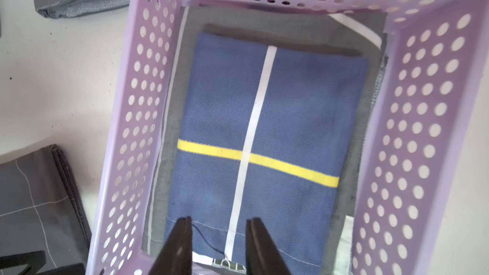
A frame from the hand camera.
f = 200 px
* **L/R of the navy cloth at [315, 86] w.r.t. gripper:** right
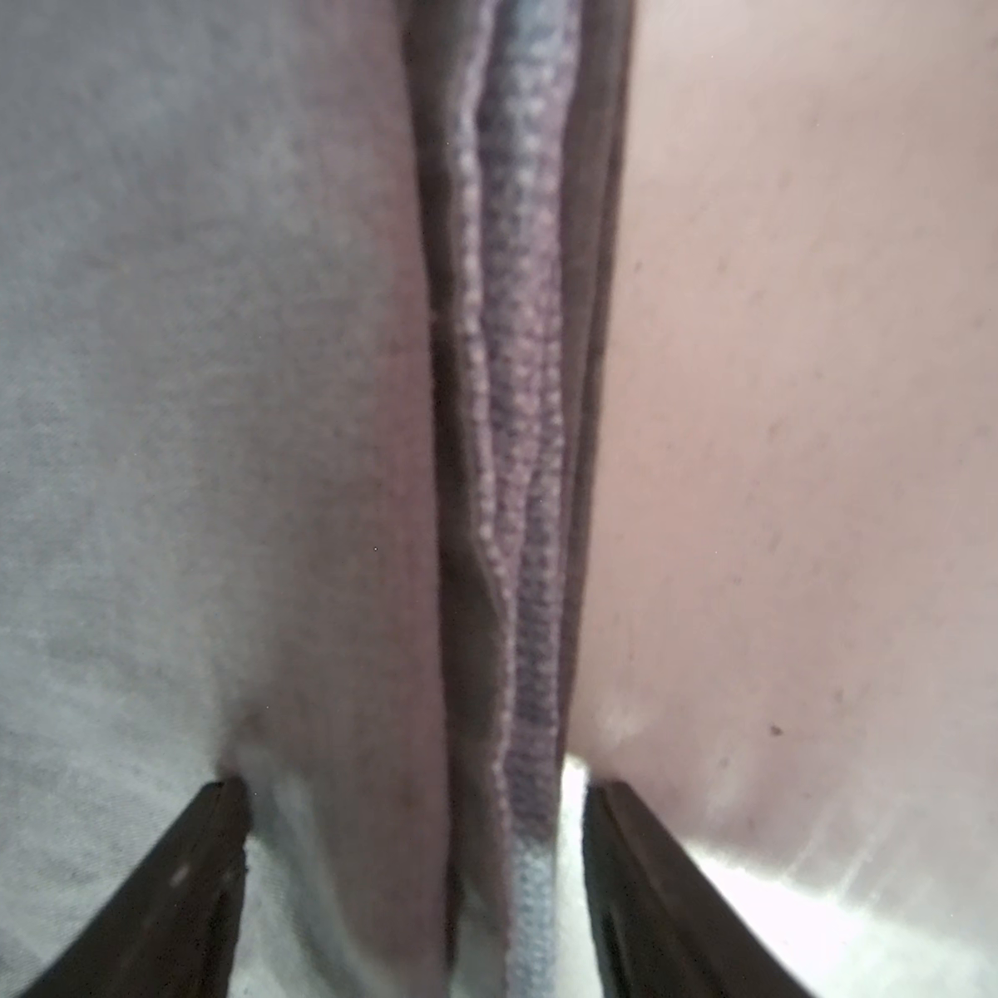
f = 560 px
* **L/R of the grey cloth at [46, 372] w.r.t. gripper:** left
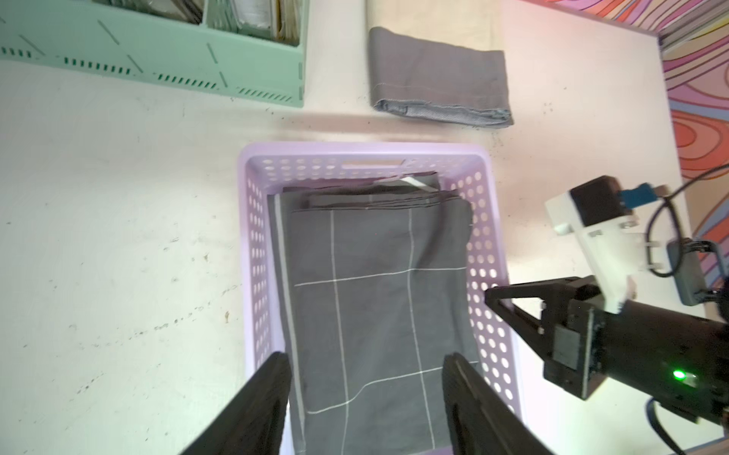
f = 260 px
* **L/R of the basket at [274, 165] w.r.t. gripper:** left
